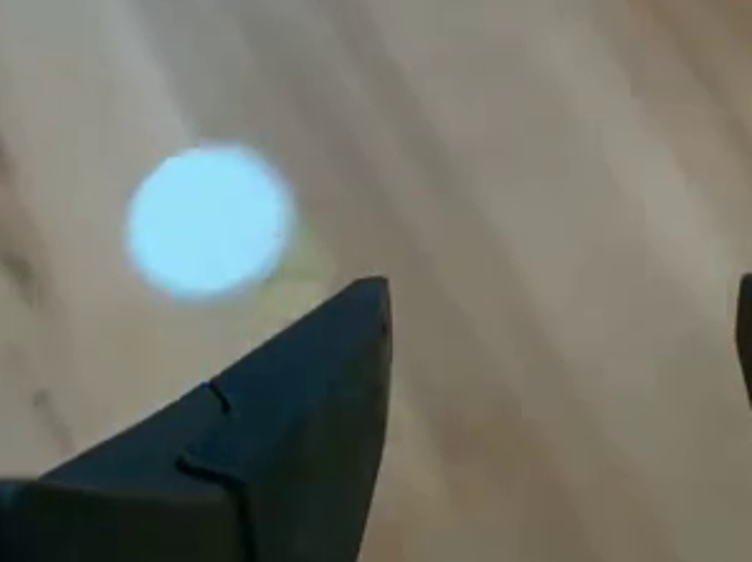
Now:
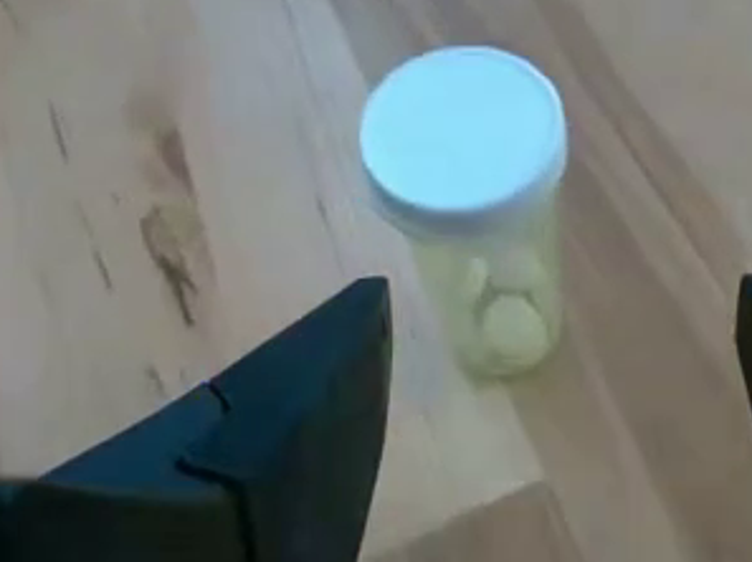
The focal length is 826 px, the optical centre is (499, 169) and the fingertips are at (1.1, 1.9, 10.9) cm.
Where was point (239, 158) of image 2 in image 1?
[55, 152]
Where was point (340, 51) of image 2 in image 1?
[132, 35]
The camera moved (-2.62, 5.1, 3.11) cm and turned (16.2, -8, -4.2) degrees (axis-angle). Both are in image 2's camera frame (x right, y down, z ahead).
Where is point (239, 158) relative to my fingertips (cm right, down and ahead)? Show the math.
Match in image 1: (55, 152)
Lens distortion: small
Corrected for the turn = (55, 152) rotated by (-16.2, 8, 4.2) degrees = (178, 356)
Shift in y = 356 - 158 = 198 px
Pixels from centre = 356 - 169 = 187 px
Depth = (focal length * move down - pixels from centre * move ahead) / shift = (826 * 5.1 - 187 * 3.11) / 198 = (4212.6 - 581.57) / 198 = 3631.03 / 198 = 18.3 cm
Right of the camera = (x - centre x) * depth / focal length = (239 - 499) * 18.3 / 826 = -5.8 cm
Down from the camera = (y - centre y) * depth / focal length = (158 - 169) * 18.3 / 826 = -0.2 cm
From the fingertips = (right, down, depth) - fingertips = (-5.8, -0.2, 18.3) - (1.1, 1.9, 10.9) = (-6.9, -2.1, 7.4) cm
Between the fingers? no
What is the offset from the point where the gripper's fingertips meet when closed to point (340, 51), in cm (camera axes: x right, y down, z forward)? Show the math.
Match in image 1: (132, 35)
Lens distortion: small
Corrected for the turn = (132, 35) rotated by (-16.2, 8, 4.2) degrees = (268, 250)
Shift in y = 250 - 51 = 199 px
Pixels from centre = 250 - 169 = 81 px
Depth = (focal length * move down - pixels from centre * move ahead) / shift = (826 * 5.1 - 81 * 3.11) / 199 = (4212.6 - 251.91) / 199 = 3960.69 / 199 = 19.9 cm
Right of the camera = (x - centre x) * depth / focal length = (340 - 499) * 19.9 / 826 = -3.8 cm
Down from the camera = (y - centre y) * depth / focal length = (51 - 169) * 19.9 / 826 = -2.8 cm
From the fingertips = (right, down, depth) - fingertips = (-3.8, -2.8, 19.9) - (1.1, 1.9, 10.9) = (-4.9, -4.7, 9.0) cm
Between the fingers? no
